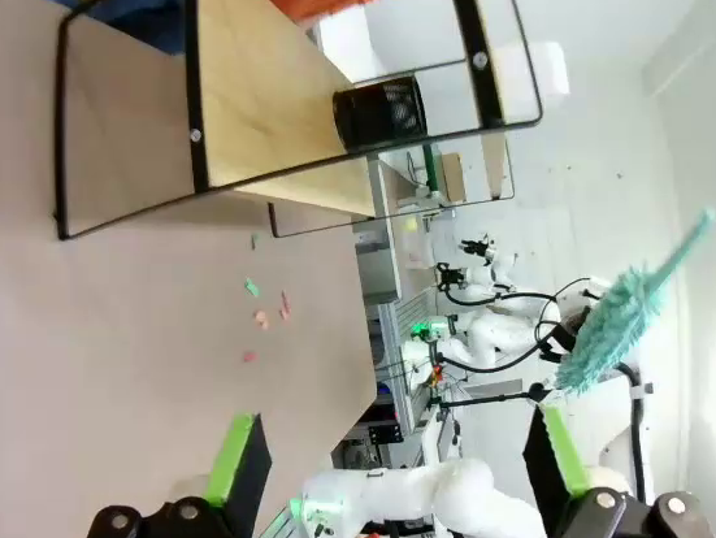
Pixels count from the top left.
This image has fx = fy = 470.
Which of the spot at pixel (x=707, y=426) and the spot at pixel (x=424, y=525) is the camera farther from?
The spot at pixel (x=707, y=426).
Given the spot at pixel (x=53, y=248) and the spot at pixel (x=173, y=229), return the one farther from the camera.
The spot at pixel (x=173, y=229).
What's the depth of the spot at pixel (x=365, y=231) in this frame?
2.06 meters.
